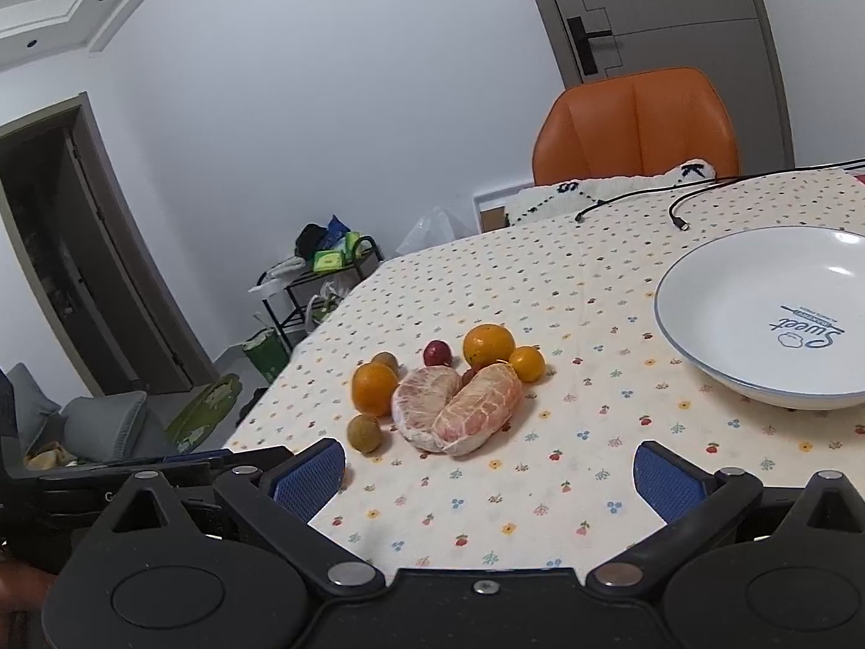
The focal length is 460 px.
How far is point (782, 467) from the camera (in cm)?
18.9
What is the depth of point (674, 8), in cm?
129.1
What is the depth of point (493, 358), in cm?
33.4
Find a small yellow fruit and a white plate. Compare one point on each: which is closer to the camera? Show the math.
Small yellow fruit: pixel (526, 361), depth ≈ 31.8 cm
White plate: pixel (793, 314), depth ≈ 27.3 cm
Comparison: 27.3 < 31.8
Closer: white plate
